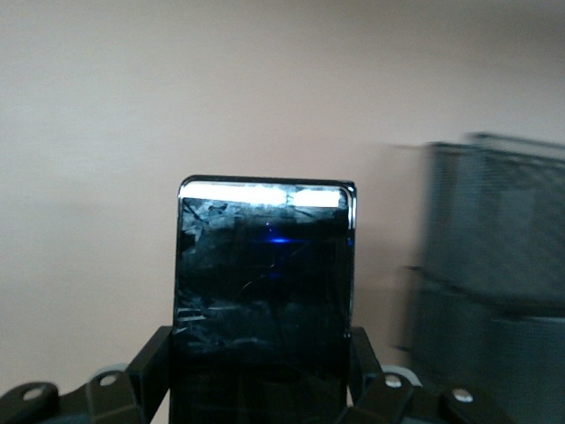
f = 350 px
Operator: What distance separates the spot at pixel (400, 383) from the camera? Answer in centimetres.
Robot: 10.7 cm
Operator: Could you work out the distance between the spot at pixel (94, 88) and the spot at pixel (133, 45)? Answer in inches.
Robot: 2.1 in
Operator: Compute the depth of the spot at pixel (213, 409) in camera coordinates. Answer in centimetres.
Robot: 13.5 cm
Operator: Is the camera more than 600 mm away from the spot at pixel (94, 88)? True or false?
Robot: False
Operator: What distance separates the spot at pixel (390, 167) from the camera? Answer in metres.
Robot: 0.366 m
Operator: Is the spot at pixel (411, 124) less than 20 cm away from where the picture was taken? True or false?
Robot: False
